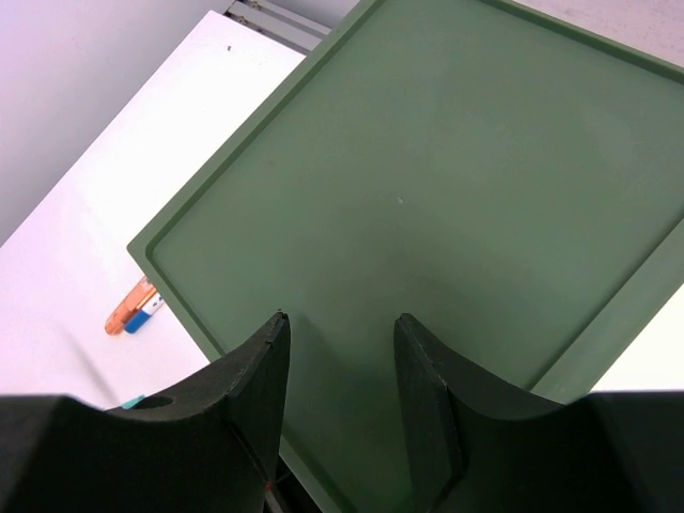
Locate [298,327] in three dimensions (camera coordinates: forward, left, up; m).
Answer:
(0.164, 0.020, -0.026)

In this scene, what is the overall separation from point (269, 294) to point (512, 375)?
96 mm

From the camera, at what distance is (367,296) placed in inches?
6.29

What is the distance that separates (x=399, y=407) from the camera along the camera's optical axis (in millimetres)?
144

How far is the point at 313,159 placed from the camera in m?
0.187

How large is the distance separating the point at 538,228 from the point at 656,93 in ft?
0.211

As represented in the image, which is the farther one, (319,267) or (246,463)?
(319,267)

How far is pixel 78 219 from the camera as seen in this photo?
545mm

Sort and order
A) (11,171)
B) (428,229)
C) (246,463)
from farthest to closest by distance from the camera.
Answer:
1. (11,171)
2. (428,229)
3. (246,463)

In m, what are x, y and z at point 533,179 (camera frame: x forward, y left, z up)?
(0.154, -0.068, 0.030)

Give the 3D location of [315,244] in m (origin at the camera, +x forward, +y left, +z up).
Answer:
(0.173, 0.014, 0.007)

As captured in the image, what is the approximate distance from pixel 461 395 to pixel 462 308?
0.074 meters

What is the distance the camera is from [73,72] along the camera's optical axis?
23.73 inches

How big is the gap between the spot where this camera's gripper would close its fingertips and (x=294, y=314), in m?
0.026

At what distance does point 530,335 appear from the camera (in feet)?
0.455

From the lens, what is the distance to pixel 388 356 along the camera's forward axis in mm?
151

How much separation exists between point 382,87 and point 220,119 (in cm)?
39.5

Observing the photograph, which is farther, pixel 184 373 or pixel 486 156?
pixel 184 373

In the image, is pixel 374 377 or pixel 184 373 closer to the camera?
pixel 374 377

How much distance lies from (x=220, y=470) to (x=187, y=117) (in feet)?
1.848

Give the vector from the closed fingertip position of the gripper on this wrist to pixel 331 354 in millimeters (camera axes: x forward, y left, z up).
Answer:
(8, 4, -13)

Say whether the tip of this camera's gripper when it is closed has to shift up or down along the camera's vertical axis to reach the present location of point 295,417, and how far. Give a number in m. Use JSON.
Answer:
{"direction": "down", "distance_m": 0.036}

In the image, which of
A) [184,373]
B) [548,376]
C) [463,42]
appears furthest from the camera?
[184,373]

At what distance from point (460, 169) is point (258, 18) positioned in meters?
0.550

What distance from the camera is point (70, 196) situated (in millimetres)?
566

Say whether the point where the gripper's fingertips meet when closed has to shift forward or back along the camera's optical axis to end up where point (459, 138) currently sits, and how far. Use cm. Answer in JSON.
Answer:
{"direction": "forward", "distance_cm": 1.9}

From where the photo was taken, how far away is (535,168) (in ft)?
0.508
